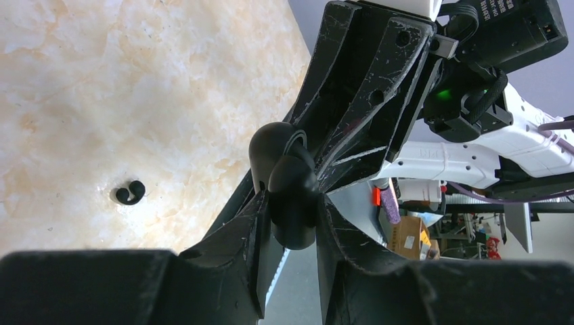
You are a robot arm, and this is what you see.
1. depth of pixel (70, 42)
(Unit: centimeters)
26.7 cm
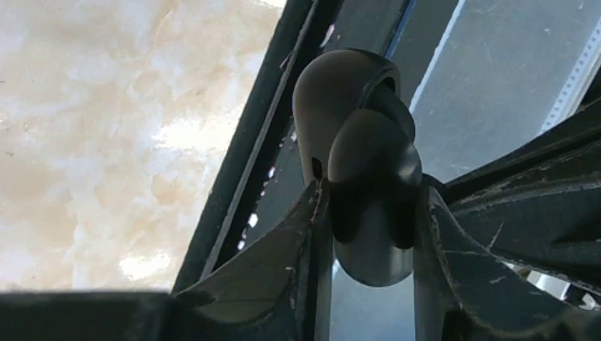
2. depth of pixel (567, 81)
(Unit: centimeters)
65.2 cm
